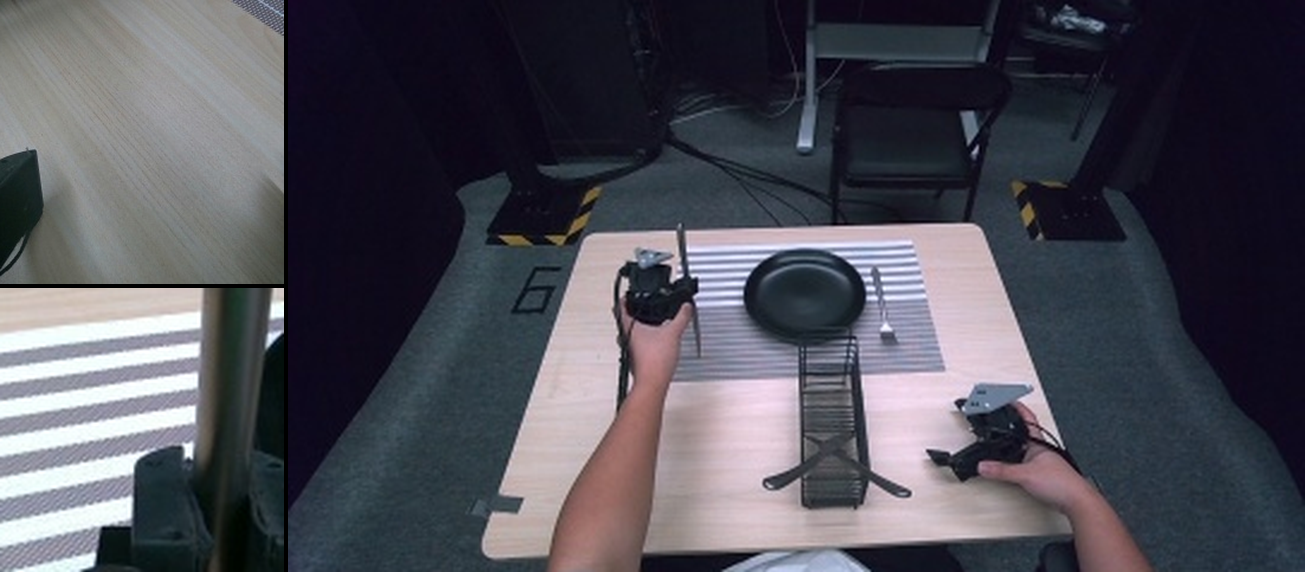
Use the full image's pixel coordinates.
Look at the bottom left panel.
Camera distance of the mat located at [36, 417]? Report lengths in centimetres. Return JSON.
Answer: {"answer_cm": 27.5}
How far into the scene is the utensil located at [234, 337], counting from the camera? Report lengths in centimetres. Return JSON.
Answer: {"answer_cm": 7.5}
Looking at this photo, what's the depth of the surface at [100, 332]? Report lengths in centimetres. Return JSON.
Answer: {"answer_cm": 32.1}
Less than 10 cm from the camera: is that where the surface at [164, 570] is? Return JSON.
Answer: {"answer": true}
